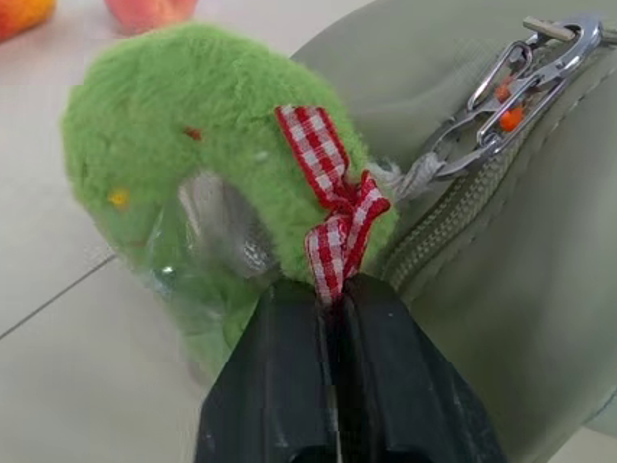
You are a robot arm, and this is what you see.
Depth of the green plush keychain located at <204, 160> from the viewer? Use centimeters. Around 9.4 centimeters.
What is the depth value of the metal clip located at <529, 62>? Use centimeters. Around 10.0 centimeters.
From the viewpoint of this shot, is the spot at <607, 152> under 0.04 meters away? Nope.
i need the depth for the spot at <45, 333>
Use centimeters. Around 22.2 centimeters.
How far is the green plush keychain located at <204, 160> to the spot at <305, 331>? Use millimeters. Around 36 millimeters.
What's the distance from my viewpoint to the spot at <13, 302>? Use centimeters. Around 23.1 centimeters.
